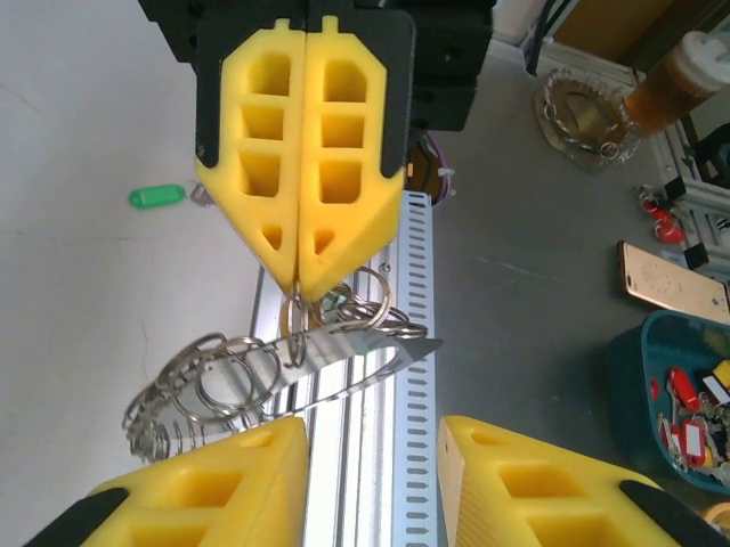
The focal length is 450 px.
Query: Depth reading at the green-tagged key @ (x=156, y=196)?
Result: around 40.5 centimeters
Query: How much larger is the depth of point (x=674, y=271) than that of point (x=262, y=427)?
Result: around 48.0 centimeters
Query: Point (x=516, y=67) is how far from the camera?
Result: around 66.2 centimeters
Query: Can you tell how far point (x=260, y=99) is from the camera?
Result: around 10.6 centimeters
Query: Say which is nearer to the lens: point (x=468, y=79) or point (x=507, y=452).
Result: point (x=507, y=452)
